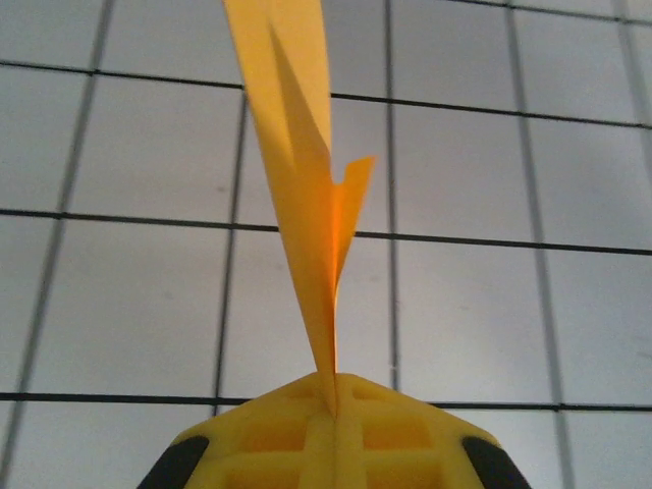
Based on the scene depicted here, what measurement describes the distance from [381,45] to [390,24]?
0.021 m

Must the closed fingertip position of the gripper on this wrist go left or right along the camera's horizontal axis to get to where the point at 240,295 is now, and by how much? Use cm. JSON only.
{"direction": "left", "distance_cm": 5.0}

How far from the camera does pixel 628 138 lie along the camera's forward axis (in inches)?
11.74

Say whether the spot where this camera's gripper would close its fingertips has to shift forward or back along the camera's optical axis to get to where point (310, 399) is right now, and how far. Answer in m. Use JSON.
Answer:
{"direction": "back", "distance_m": 0.017}

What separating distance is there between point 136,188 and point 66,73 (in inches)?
3.79

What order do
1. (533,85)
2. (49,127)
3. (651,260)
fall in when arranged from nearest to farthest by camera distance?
(49,127) < (651,260) < (533,85)

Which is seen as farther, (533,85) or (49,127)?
(533,85)

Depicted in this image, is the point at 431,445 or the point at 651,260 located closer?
the point at 431,445

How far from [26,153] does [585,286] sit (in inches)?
14.25

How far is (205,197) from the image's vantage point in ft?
0.816

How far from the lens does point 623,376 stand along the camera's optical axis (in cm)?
24.7

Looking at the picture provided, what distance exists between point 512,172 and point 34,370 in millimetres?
315

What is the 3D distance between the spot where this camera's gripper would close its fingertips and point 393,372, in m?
0.149

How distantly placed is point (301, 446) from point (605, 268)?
0.273m

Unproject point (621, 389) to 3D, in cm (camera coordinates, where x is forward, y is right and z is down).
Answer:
(24.4, 18.3, 8.7)

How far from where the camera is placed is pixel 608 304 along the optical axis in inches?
10.21

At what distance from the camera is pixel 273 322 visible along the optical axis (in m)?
0.232

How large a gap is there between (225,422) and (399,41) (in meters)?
0.303

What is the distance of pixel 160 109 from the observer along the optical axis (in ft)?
0.858

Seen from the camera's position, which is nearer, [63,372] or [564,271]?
[63,372]

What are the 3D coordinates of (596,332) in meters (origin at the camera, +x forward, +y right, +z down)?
(0.253, 0.173, 0.054)

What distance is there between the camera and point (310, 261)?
0.086m

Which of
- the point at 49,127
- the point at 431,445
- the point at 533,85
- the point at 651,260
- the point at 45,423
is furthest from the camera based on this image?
the point at 533,85

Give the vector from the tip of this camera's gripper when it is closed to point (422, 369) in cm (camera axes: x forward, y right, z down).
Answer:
(14.1, 5.6, 3.7)

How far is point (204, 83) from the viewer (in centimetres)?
27.2

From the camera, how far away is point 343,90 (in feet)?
0.921

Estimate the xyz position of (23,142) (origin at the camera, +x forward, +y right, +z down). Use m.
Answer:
(0.245, -0.185, -0.064)
